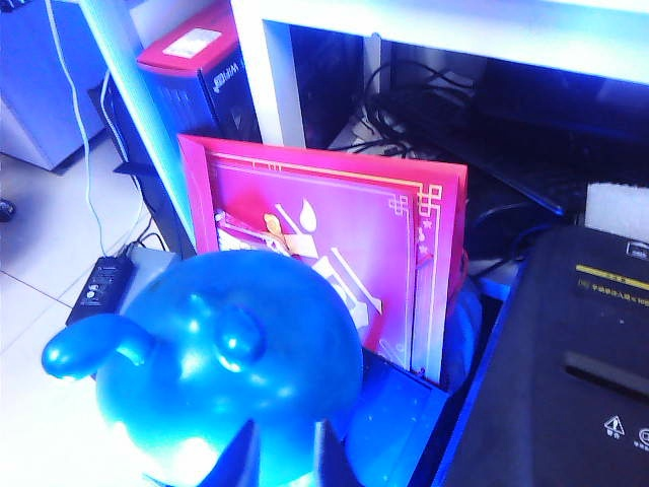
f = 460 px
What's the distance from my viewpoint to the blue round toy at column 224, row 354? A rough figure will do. 24cm
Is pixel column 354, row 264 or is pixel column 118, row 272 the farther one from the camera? Pixel column 118, row 272
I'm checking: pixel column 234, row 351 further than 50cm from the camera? No
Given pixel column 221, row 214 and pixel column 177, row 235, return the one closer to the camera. Pixel column 221, row 214
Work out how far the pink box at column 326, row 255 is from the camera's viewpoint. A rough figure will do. 59cm
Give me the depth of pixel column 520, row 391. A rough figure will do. 35cm
